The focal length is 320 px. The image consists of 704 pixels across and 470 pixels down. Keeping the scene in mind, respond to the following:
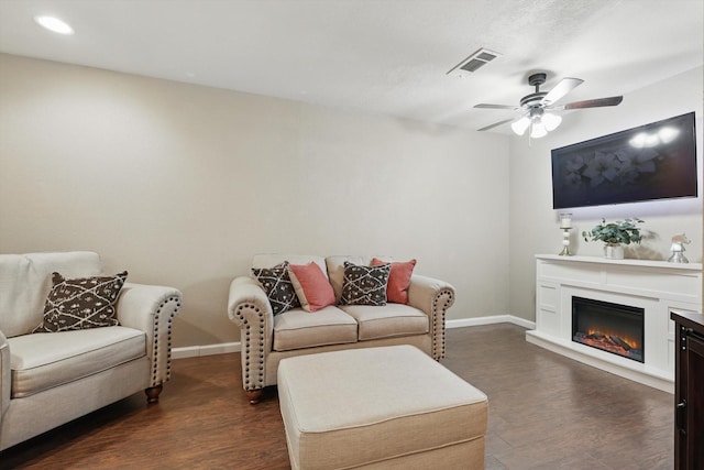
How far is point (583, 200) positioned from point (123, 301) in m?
4.18

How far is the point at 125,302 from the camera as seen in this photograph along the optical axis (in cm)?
223

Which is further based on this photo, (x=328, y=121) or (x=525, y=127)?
(x=328, y=121)

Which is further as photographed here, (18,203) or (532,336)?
(532,336)

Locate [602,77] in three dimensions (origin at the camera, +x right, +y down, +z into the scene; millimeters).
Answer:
(2190, -1376, 2793)

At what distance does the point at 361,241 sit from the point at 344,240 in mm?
199

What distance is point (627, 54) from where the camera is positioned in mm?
2424

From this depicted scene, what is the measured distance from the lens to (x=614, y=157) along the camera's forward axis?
2.98 metres

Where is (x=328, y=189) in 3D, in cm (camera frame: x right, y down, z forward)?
(-26, -49, 349)

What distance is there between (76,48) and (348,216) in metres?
2.65

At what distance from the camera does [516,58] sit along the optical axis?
250 centimetres

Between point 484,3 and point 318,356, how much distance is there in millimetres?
2296

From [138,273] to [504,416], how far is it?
311cm

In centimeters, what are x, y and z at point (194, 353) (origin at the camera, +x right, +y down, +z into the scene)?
(-149, 112, 301)

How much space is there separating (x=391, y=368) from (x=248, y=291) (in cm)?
117

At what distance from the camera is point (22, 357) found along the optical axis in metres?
1.63

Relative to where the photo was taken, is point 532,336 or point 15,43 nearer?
point 15,43

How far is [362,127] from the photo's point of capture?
3627 mm

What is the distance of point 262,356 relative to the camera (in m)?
2.19

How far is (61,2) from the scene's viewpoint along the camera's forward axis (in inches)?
77.0

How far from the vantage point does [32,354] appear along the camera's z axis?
1659 millimetres
